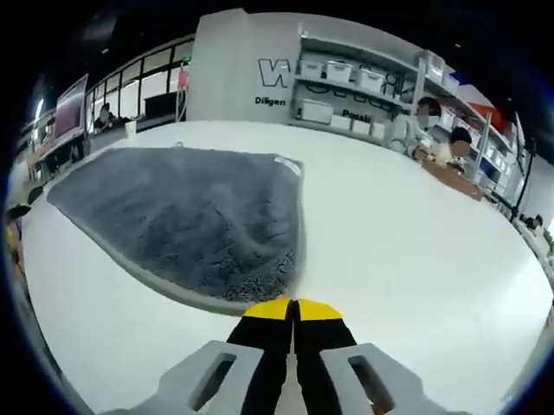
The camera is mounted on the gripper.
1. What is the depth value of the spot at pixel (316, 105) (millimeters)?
1924 mm
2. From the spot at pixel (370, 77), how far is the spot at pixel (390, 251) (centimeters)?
217.1 cm
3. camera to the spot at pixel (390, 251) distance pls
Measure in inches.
7.3 in
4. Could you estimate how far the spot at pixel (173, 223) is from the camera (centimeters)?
16.3 cm
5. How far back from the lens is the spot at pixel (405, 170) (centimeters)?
55.7 cm
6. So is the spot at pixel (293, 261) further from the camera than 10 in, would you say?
No
